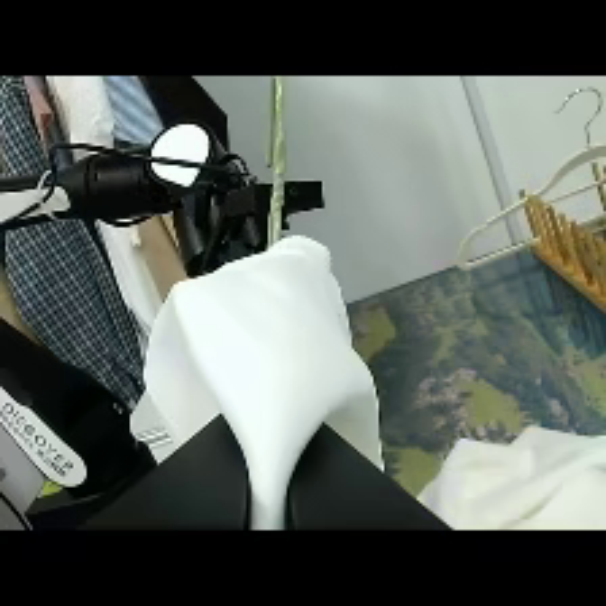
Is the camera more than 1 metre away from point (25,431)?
No.
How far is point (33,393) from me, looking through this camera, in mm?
I'd say 645 millimetres.
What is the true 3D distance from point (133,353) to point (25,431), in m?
Somewhere around 0.810 metres.
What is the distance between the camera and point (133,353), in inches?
Looks like 57.7 inches.
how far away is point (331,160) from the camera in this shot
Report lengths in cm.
That's 128.8 centimetres.
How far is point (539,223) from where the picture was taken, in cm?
107.2 centimetres.
